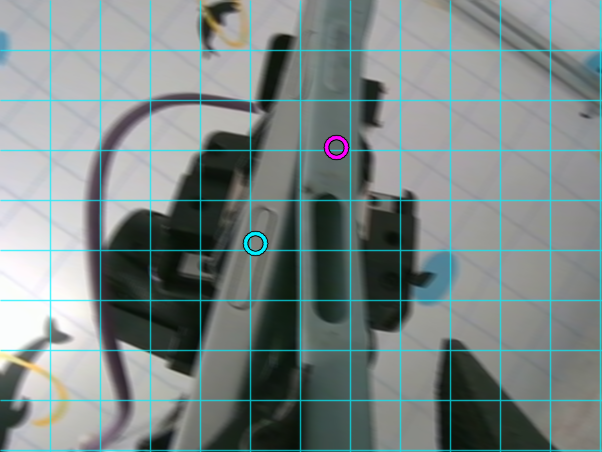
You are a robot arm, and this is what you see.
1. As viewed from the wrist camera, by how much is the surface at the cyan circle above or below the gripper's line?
Offset is 16 mm up.
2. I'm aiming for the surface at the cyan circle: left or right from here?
Left, I think.
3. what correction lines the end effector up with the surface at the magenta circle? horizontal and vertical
9 mm left and 34 mm up.
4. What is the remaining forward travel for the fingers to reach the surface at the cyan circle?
Approx. 18 mm.
